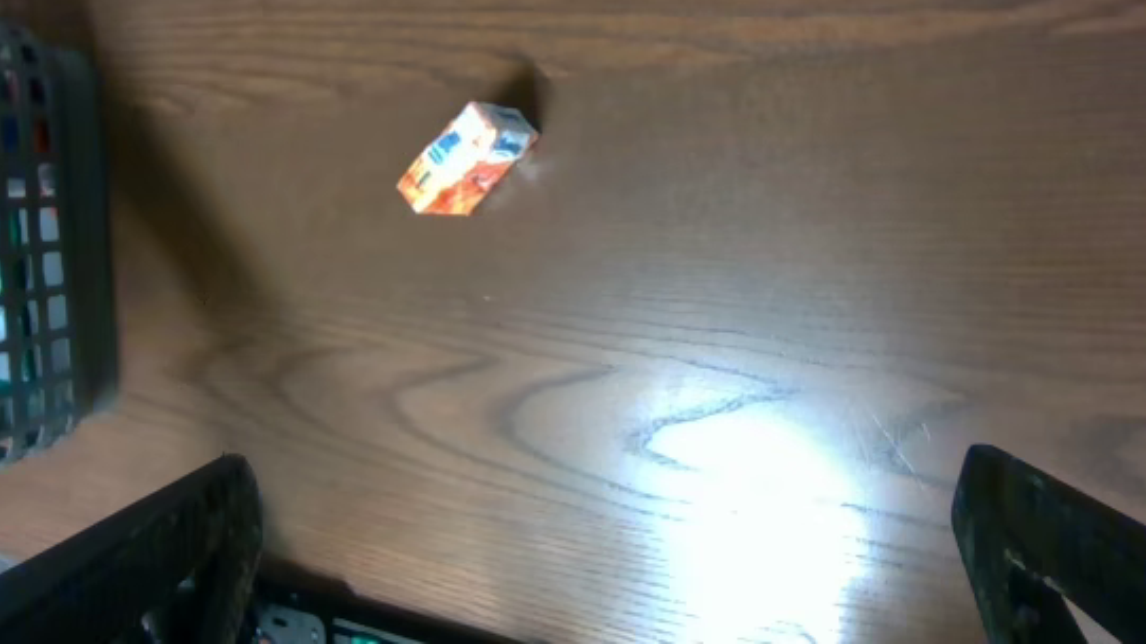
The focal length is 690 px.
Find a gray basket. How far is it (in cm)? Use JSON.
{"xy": [20, 340], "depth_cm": 53.2}
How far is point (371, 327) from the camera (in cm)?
49.6
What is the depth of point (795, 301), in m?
0.379
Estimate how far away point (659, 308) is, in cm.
41.0
